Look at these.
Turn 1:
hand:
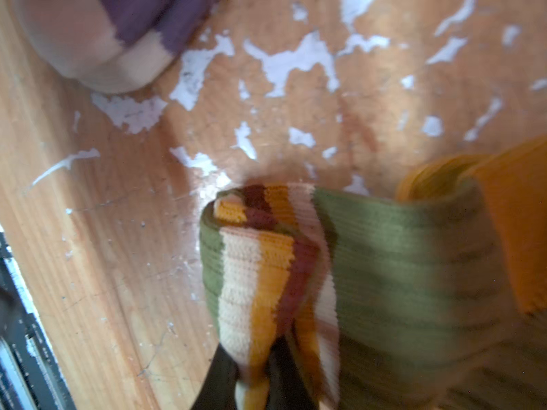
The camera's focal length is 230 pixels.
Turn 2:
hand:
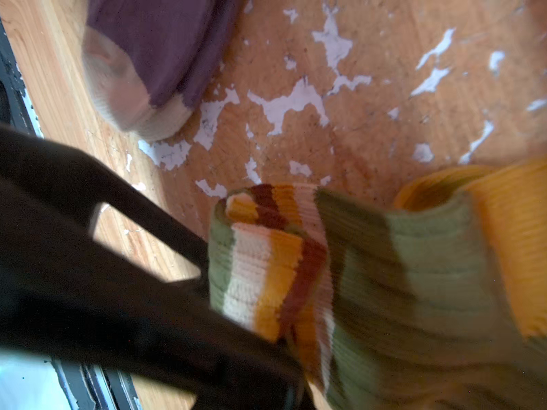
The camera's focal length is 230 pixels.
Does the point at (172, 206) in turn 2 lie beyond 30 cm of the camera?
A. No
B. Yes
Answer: A. No
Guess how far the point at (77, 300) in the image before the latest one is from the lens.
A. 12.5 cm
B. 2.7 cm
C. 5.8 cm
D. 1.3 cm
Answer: A. 12.5 cm
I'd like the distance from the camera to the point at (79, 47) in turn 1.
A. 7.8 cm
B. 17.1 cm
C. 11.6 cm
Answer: A. 7.8 cm
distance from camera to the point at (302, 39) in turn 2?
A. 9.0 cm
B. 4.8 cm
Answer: A. 9.0 cm
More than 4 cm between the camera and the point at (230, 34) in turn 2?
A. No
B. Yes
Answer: B. Yes
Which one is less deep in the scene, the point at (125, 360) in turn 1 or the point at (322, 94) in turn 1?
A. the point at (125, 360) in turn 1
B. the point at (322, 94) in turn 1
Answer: B. the point at (322, 94) in turn 1
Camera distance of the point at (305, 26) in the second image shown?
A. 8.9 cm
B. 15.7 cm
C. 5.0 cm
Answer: A. 8.9 cm
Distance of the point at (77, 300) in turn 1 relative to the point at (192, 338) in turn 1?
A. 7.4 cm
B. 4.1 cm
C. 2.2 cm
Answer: A. 7.4 cm
